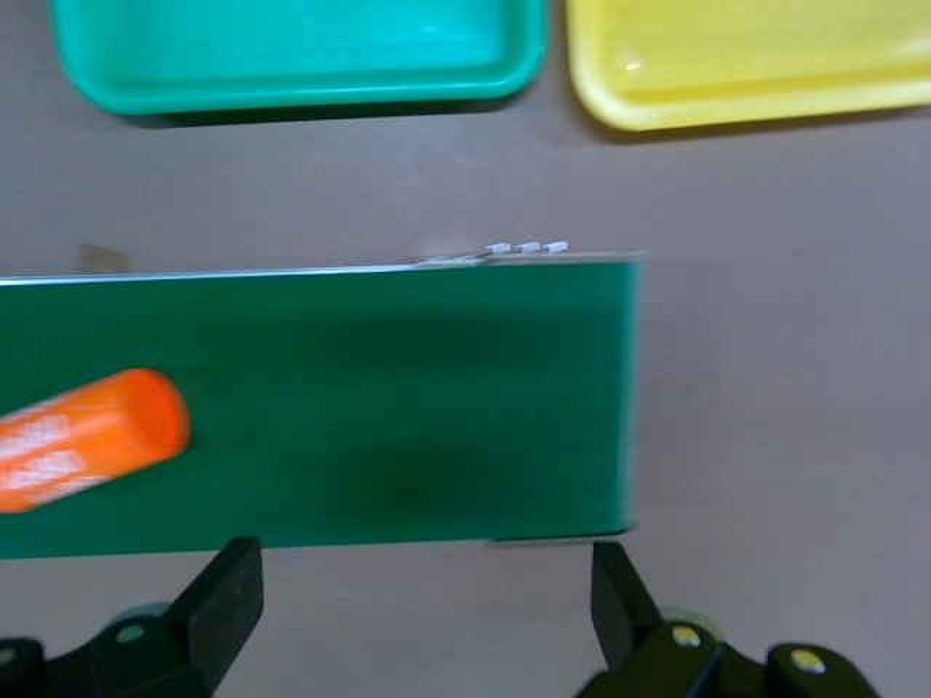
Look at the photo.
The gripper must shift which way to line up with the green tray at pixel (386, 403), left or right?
Left
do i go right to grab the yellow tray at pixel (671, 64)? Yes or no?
Yes
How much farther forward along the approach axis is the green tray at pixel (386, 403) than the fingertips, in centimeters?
About 12.9cm
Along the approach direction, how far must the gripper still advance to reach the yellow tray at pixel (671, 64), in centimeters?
About 18.2cm
